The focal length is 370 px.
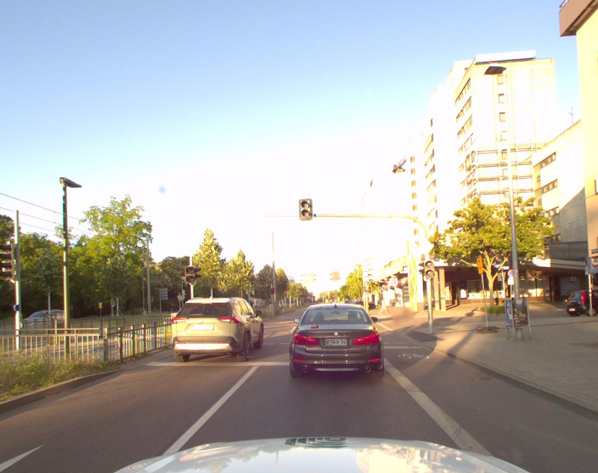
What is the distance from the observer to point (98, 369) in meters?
8.31

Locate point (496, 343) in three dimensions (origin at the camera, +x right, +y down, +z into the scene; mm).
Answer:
(5691, 3037, 10251)

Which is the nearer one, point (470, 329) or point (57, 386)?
point (57, 386)

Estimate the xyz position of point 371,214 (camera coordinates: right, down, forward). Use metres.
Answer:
(3.15, -0.87, 16.57)

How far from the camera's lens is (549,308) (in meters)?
30.9

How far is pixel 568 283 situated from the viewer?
138 feet

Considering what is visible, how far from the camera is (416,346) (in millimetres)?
11551

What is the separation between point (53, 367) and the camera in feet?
24.0

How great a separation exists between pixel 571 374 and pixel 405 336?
8.90 meters

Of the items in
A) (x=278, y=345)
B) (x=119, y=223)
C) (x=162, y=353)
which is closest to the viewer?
(x=162, y=353)

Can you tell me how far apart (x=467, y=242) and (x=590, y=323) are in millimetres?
17550

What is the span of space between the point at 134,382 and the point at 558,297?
47.7 m

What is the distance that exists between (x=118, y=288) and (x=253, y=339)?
1180 inches

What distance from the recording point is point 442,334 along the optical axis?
1428 centimetres

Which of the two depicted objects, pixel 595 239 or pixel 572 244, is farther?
pixel 572 244

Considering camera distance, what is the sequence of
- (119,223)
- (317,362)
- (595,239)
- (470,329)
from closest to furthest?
1. (317,362)
2. (470,329)
3. (595,239)
4. (119,223)

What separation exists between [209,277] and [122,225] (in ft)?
155

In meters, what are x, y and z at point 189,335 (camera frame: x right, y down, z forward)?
(-2.57, 2.31, 8.61)

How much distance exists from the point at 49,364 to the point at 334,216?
1203 cm

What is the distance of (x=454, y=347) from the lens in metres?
10.0

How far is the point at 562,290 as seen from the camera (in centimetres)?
4125

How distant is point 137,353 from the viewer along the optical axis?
9.98 metres

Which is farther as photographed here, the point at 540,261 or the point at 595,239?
the point at 540,261
